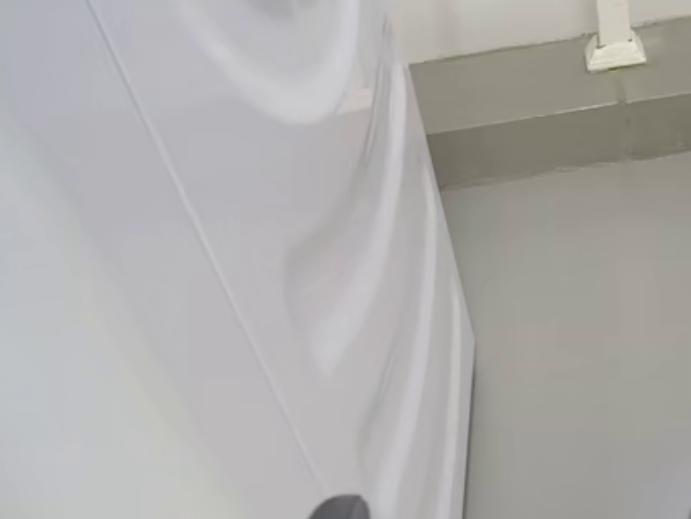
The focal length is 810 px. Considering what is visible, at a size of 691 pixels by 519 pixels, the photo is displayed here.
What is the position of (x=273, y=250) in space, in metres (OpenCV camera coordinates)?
(-0.025, -0.002, 0.299)

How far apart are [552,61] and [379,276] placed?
676 millimetres

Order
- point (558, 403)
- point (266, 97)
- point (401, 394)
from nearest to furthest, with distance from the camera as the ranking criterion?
point (266, 97)
point (401, 394)
point (558, 403)

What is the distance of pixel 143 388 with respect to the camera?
22.0 cm

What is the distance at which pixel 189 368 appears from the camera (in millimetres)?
232

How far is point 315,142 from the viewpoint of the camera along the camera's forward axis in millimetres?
366

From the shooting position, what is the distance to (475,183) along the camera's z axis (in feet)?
3.247

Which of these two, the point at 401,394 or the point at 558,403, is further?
the point at 558,403

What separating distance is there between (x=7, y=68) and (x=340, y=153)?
0.223 metres

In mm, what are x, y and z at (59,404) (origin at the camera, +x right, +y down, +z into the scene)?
(-75, 40, 227)

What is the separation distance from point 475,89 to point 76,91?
848 millimetres

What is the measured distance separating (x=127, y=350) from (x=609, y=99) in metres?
0.813

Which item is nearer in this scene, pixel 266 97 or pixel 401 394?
pixel 266 97

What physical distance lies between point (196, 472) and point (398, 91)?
359mm

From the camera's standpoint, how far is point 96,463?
23.8 centimetres

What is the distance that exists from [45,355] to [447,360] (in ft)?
1.315

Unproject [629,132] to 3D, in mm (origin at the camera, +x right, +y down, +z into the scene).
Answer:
(323, -146, 919)

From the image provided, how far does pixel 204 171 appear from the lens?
258 mm

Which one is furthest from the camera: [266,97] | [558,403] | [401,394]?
[558,403]

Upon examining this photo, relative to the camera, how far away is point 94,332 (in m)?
0.211

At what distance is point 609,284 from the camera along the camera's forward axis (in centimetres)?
75.7

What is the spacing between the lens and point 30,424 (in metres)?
0.233
